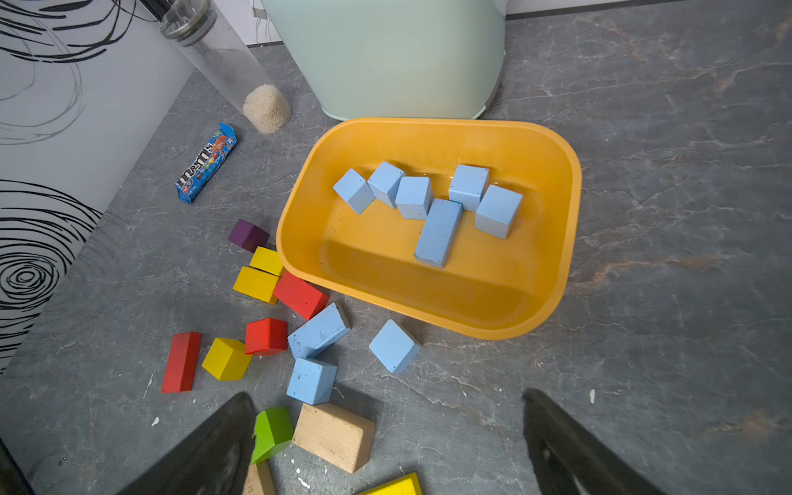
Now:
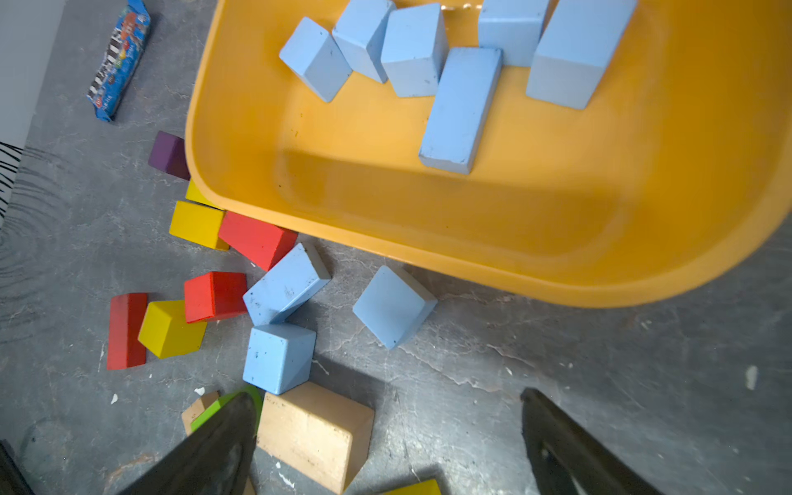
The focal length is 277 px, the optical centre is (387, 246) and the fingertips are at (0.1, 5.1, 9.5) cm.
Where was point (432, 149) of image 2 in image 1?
[421, 252]
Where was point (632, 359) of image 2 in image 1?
[533, 385]
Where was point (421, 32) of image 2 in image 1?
[418, 190]
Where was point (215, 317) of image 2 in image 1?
[263, 352]
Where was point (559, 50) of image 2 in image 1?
[487, 212]
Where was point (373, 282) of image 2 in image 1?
[381, 331]
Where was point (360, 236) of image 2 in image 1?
[376, 298]
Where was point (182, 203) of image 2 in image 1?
[245, 268]
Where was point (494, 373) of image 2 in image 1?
[455, 395]
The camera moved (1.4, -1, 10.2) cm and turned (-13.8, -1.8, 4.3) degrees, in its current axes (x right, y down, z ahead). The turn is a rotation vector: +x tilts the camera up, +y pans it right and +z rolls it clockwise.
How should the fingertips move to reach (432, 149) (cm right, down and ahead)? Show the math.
Match in image 1: (421, 252)
Lens distortion: small, but non-square pixels can throw off triangulation
Depth ≈ 15.2 cm
Right of the camera ≈ 2.5 cm
Down from the camera ≈ -4.9 cm
From the fingertips = (right, down, depth) − fingertips = (2.5, -4.9, 15.2) − (0.1, 5.1, 9.5) = (2.4, -10.0, 5.7) cm
Between the fingers? no
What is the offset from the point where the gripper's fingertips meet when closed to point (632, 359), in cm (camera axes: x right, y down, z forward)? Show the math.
Match in image 1: (533, 385)
Lens distortion: small
Without the rotation = (533, 385) rotated by (13.8, 1.8, -4.3) degrees = (539, 300)
Disparity in x = 539 − 632 = -93 px
Pixels from centre = 539 − 387 = 152 px
Depth = (focal length × move right − pixels from centre × move ahead) / disparity = (277 × 1.4 − 152 × 10.2) / (-93) = (387.8 − 1550.4) / (-93) = -1162.6 / (-93) = 12.5 cm
Right of the camera ≈ 11.1 cm
Down from the camera ≈ 4.8 cm
From the fingertips = (right, down, depth) − fingertips = (11.1, 4.8, 12.5) − (0.1, 5.1, 9.5) = (11.0, -0.3, 3.0) cm
Between the fingers? no
